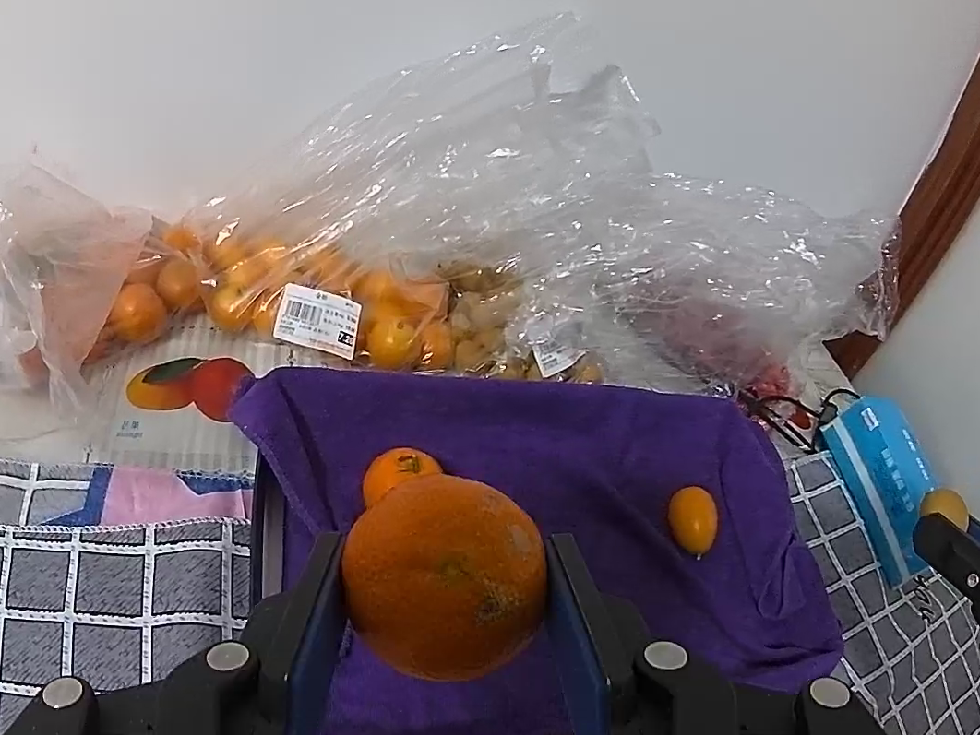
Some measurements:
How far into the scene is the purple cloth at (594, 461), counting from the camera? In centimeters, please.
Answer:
About 34.9 cm.
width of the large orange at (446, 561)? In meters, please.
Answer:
That'd be about 0.038 m.
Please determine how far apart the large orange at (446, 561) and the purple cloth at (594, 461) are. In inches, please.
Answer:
About 10.6 in.
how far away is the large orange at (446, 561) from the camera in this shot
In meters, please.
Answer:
I'd estimate 0.096 m.
